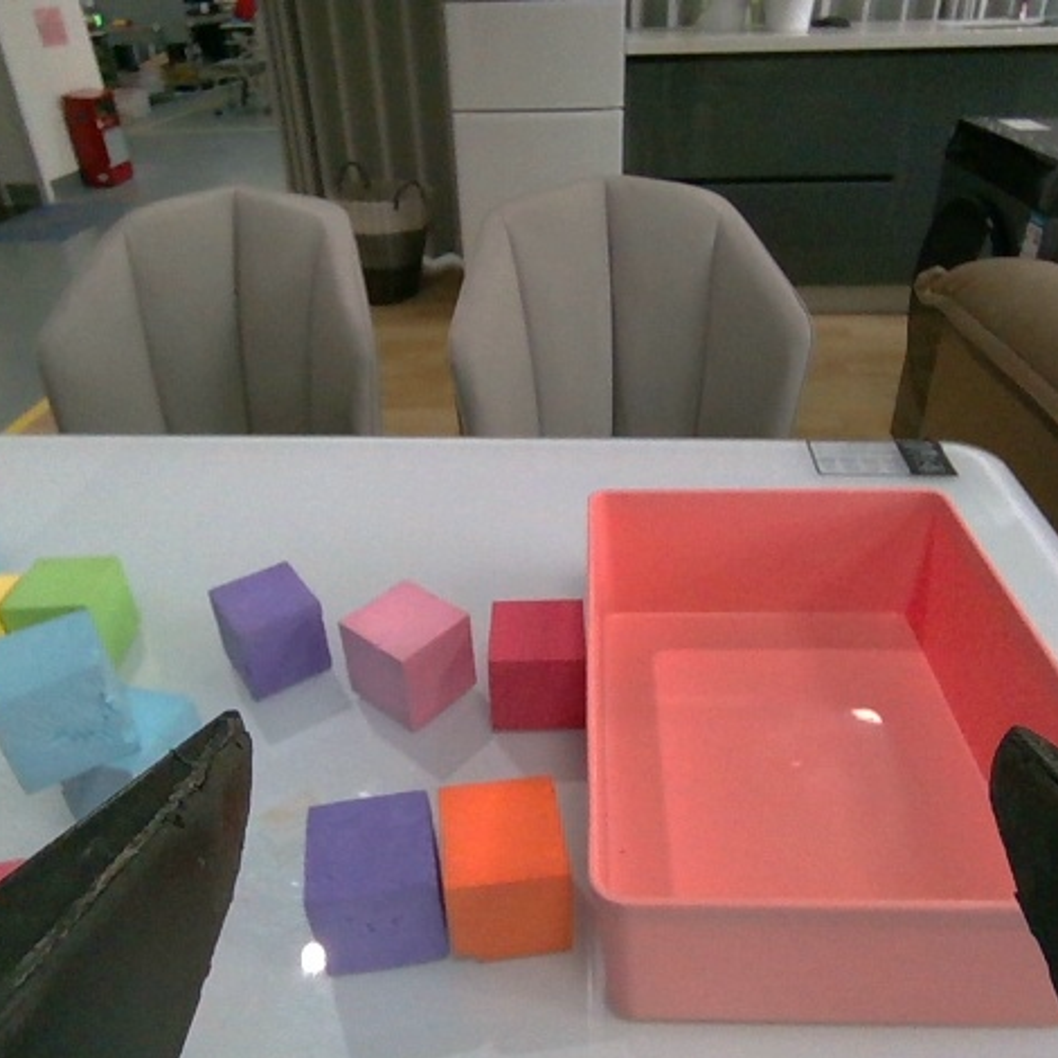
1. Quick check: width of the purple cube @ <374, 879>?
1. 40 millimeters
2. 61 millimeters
2
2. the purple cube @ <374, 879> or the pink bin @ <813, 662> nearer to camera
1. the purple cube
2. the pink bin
1
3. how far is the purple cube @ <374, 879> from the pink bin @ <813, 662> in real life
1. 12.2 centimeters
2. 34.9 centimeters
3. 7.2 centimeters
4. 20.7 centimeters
2
